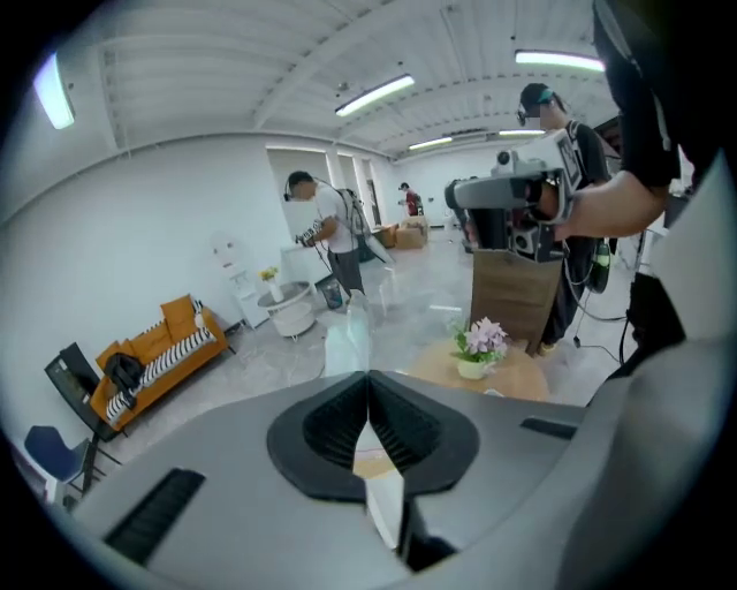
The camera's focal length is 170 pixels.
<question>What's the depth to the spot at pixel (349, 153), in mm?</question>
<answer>3761</answer>
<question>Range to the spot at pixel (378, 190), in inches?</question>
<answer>188.4</answer>
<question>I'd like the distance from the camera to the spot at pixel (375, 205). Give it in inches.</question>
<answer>191.9</answer>
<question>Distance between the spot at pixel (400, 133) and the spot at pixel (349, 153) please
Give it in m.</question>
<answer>1.419</answer>
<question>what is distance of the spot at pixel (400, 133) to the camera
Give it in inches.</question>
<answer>137.9</answer>
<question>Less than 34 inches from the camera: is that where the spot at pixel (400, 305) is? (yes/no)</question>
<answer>No.</answer>
